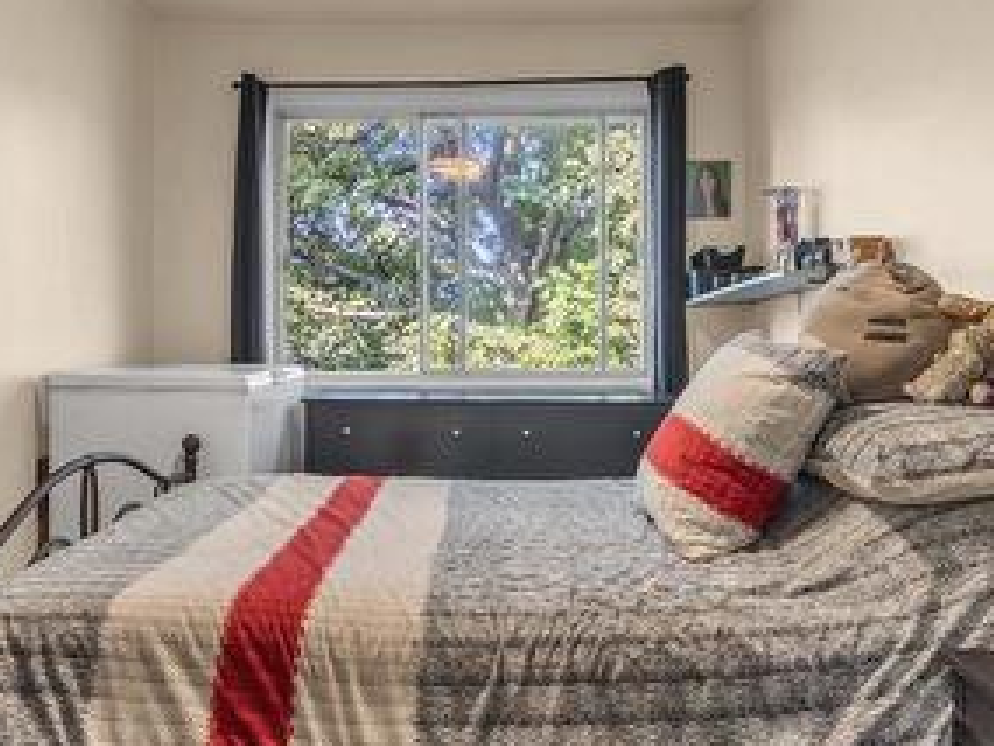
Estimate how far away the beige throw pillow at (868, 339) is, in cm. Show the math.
Edges: (842, 377), (942, 289)
Actual size ~ 27.4 cm
Size in the image = sqrt((942 - 842)**2 + (377 - 289)**2) = 133 px
Focal length ~ 950 px
Depth = focal length * actual size / size in the image = 950 * 27.4 / 133 = 195.7 cm
